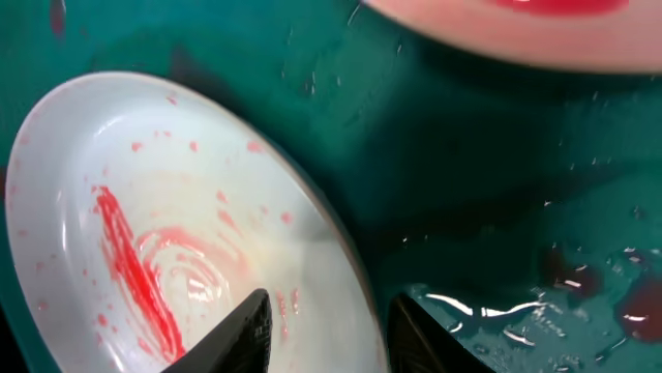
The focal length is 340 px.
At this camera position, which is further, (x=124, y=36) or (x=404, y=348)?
(x=124, y=36)

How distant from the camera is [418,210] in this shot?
0.328ft

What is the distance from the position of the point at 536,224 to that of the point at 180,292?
13.8cm

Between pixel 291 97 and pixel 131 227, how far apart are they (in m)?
0.10

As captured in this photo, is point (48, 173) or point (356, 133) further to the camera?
point (48, 173)

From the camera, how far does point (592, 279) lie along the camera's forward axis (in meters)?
0.09

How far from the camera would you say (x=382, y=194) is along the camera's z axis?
10.3 centimetres

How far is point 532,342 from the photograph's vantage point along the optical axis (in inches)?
3.78

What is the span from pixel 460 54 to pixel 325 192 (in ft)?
0.18

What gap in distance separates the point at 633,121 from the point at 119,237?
187 millimetres

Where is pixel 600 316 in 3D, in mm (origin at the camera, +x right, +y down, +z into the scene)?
(72, 35, 88)

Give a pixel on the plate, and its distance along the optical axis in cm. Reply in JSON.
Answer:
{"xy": [156, 207], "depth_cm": 13.9}

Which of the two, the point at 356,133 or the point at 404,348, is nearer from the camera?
the point at 404,348

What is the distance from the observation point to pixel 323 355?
0.403ft

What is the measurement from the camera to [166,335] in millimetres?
157

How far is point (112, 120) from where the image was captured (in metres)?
0.13

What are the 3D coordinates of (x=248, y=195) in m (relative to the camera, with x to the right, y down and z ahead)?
(-0.028, 0.004, 0.120)

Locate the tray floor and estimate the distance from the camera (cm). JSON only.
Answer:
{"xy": [538, 302], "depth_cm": 9.3}

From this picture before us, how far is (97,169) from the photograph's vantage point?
0.15 meters
